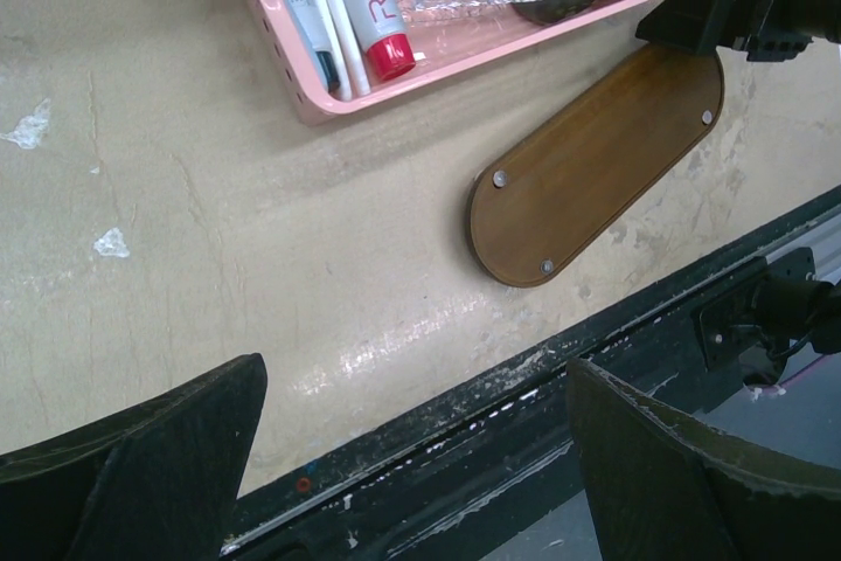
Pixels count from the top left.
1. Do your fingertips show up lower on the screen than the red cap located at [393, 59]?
Yep.
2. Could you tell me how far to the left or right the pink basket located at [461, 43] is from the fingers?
2.4 centimetres right, roughly.
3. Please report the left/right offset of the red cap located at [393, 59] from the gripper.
2.2 centimetres left, approximately.
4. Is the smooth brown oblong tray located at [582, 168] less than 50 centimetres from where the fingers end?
yep
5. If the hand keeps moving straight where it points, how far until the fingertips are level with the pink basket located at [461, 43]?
Still 30.1 centimetres.
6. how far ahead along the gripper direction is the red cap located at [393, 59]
Roughly 23.6 centimetres.
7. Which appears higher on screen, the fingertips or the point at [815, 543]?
The fingertips are higher in the photo.
